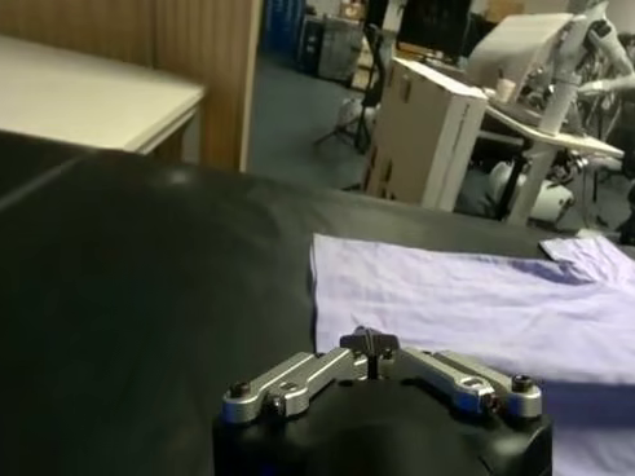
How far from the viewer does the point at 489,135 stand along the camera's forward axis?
143.05 inches

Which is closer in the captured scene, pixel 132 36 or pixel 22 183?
pixel 22 183

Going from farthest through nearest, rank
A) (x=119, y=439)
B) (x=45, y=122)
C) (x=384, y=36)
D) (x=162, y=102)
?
(x=384, y=36) → (x=162, y=102) → (x=45, y=122) → (x=119, y=439)

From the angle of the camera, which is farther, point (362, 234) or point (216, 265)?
point (362, 234)

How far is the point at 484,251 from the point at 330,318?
267mm

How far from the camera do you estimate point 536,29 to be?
2277 mm

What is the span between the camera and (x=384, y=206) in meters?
0.59

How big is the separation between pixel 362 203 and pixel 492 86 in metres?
2.33

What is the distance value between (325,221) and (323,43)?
5.97m

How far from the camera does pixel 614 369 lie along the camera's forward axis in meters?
0.37

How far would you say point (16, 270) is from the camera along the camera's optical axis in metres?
0.36

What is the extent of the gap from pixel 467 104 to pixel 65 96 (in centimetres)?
94.4

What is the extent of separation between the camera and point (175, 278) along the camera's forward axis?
386 millimetres

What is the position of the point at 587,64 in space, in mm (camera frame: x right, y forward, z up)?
(1715, 2547, 1103)

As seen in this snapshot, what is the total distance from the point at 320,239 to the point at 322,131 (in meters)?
3.41

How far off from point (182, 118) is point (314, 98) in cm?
404.0

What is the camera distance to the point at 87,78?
3.032 ft

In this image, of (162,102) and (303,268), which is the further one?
(162,102)

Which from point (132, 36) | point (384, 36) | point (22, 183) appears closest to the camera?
point (22, 183)

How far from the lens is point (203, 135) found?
1161 millimetres

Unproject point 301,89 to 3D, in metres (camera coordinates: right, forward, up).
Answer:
(-0.172, 5.033, 1.742)

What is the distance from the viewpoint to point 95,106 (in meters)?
0.78

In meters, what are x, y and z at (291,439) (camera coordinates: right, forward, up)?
(-0.008, 0.137, -0.064)
